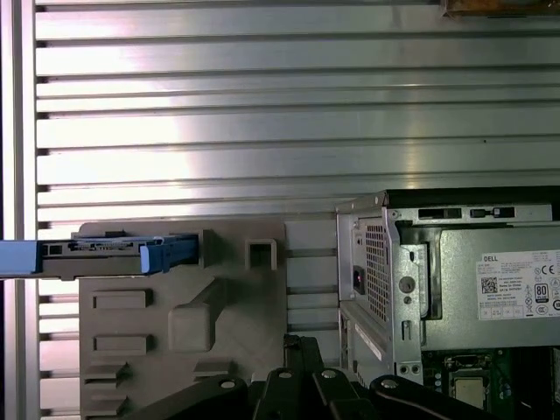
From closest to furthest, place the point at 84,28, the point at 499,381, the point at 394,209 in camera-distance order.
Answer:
the point at 394,209 < the point at 499,381 < the point at 84,28

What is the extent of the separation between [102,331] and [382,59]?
1.387ft

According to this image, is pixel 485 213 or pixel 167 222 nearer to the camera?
pixel 485 213

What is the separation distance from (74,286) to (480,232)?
1.265 feet

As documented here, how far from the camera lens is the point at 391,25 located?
38.5cm

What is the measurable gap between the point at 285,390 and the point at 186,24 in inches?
15.65

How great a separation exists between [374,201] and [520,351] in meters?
0.271

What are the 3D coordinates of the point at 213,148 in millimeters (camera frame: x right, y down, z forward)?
(-73, -72, 377)

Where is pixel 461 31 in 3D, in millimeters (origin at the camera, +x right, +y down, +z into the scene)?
(205, -207, 387)

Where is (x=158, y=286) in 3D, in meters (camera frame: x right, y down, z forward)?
(-0.128, 0.076, 0.364)

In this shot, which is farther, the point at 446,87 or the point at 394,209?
the point at 446,87

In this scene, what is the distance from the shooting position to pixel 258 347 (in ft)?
1.198

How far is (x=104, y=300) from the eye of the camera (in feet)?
1.161

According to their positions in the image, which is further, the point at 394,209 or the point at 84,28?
the point at 84,28

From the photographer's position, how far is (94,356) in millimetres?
358

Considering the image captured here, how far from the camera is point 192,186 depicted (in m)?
0.375

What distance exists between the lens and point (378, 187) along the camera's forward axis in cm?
38.0

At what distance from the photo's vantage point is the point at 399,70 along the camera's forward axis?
385 mm

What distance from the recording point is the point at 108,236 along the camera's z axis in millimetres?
334

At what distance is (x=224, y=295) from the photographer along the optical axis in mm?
355

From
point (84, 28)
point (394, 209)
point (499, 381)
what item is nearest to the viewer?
point (394, 209)

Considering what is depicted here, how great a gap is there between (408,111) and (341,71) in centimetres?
8.7

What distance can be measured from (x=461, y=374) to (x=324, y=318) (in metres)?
0.150
